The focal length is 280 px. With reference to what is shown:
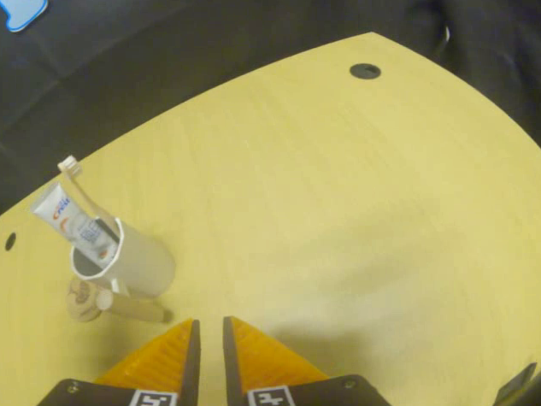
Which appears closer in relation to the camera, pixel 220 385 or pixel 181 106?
pixel 220 385

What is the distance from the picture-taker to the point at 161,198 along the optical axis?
38.9 cm

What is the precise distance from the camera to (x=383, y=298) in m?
0.242

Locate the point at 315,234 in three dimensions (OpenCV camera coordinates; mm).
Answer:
(50, 37, 299)

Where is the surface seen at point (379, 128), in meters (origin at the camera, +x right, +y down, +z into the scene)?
(0.153, -0.113, 0.356)

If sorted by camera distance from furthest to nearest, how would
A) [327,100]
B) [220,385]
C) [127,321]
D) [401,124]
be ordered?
[327,100] → [401,124] → [127,321] → [220,385]

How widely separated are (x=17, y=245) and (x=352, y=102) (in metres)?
0.742

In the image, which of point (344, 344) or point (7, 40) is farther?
point (7, 40)

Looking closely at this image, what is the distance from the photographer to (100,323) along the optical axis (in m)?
0.288

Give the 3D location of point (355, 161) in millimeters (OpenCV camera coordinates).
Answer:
(107, -59, 338)

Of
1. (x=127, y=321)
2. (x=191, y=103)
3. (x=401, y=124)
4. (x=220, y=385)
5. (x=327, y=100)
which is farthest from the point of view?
(x=191, y=103)

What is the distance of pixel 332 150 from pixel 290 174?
69 millimetres

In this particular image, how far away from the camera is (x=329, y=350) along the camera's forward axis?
0.743 feet

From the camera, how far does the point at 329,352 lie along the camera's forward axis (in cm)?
22.5

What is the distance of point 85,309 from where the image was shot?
0.987 feet

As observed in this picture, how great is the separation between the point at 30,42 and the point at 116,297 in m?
0.590

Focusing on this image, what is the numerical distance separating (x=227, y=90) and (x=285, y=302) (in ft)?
1.473

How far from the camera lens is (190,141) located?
449 mm

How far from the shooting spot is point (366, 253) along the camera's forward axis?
272mm

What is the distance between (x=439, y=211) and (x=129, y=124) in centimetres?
61.5

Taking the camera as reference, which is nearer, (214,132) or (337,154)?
(337,154)

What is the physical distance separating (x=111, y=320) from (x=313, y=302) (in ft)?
0.826

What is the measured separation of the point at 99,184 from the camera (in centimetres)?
45.3
